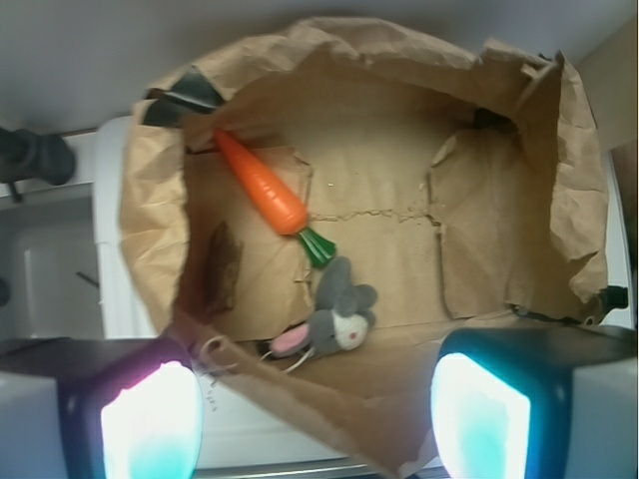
<question>If I'm looking through this camera, how far away is the surface at (207, 279)?</question>
<answer>From where the picture was taken, the surface at (207, 279) is about 0.251 metres away.</answer>
<question>How much distance separates the camera from the surface at (345, 34)?</question>
<answer>The depth of the surface at (345, 34) is 0.179 metres.</answer>
<question>Estimate the distance between the camera and the surface at (289, 146).</question>
<answer>From the lens, the surface at (289, 146) is about 0.271 metres away.</answer>
<question>From where the camera is, is the surface at (312, 263) the more distant one compared to the surface at (489, 78)? (Y/N)</question>
<answer>Y</answer>
<question>How far off is the surface at (483, 117) from whoever took this picture?</question>
<answer>The surface at (483, 117) appears at a camera distance of 0.261 metres.</answer>
<question>How far from the surface at (289, 146) is the surface at (483, 117)?</question>
<answer>The straight-line distance between the surface at (483, 117) and the surface at (289, 146) is 0.162 metres.</answer>
